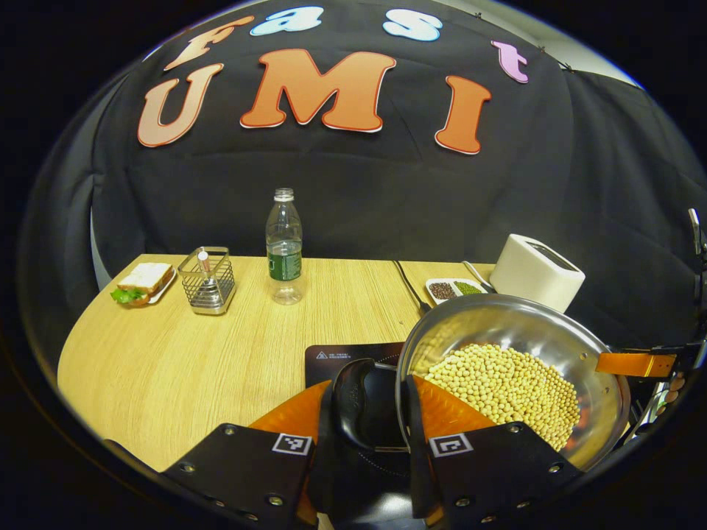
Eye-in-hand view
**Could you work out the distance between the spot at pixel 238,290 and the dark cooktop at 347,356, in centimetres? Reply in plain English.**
The vector from the spot at pixel 238,290 to the dark cooktop at 347,356 has a length of 30.2 cm.

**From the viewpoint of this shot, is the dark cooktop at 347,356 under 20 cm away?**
no

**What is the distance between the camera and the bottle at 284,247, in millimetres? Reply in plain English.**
Relative to the camera, the bottle at 284,247 sits at a depth of 386 mm.

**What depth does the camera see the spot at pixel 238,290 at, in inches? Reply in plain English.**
Along the camera's viewing axis, the spot at pixel 238,290 is 17.7 in out.

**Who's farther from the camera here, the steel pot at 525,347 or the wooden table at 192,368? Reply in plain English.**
Of the steel pot at 525,347 and the wooden table at 192,368, the more remote from the camera is the wooden table.

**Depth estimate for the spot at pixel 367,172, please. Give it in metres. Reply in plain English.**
The range from the camera to the spot at pixel 367,172 is 0.590 m.

